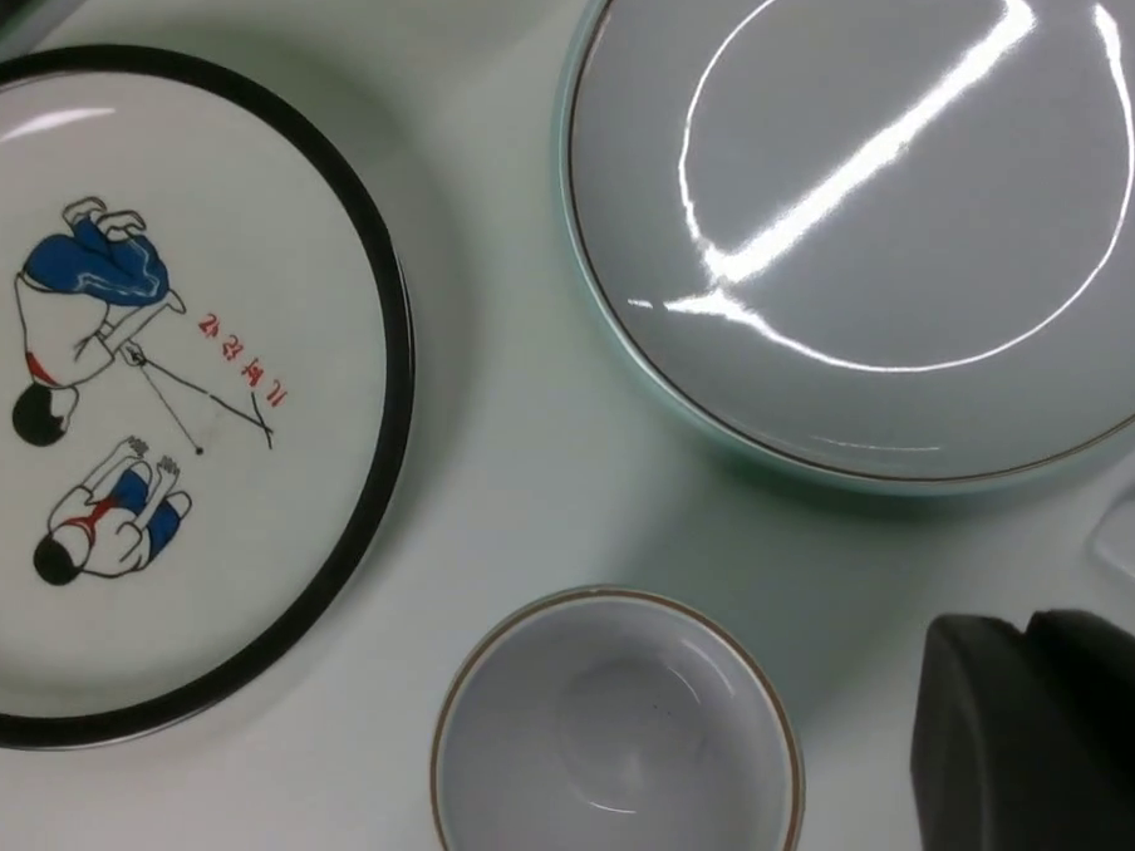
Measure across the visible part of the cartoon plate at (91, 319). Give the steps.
Physical size ≈ 18.5 cm
Opposite edges: (88, 47), (88, 743)
Apparent size = 743 - 47 = 696 px
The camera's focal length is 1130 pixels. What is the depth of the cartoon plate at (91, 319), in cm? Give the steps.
Depth = focal length × physical size / apparent size = 1130 × 18.5 / 696 = 30.0 cm
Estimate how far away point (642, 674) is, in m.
0.292
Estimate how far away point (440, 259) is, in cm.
31.9
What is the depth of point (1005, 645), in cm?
10.6
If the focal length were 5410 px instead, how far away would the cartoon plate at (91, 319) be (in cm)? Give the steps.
Depth = focal length × physical size / apparent size = 5410 × 18.5 / 696 = 143.8 cm
